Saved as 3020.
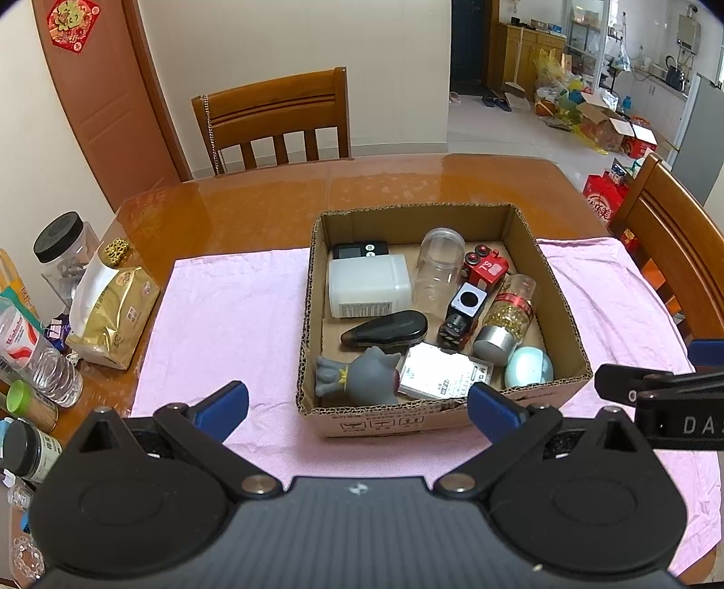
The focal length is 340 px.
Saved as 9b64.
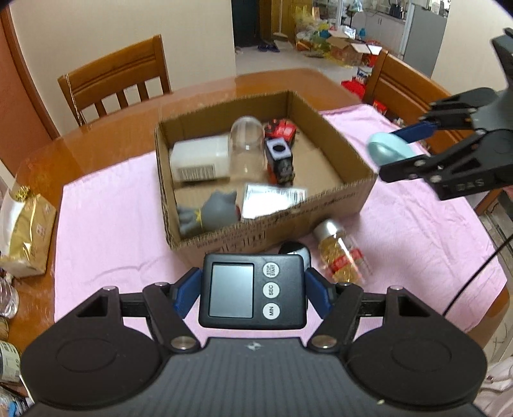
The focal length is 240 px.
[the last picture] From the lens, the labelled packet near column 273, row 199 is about 31.1 cm away.
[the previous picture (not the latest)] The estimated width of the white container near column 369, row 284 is 8.4 cm.
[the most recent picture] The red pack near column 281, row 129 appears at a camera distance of 36.8 cm.
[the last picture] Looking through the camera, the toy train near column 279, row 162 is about 30.2 cm away.
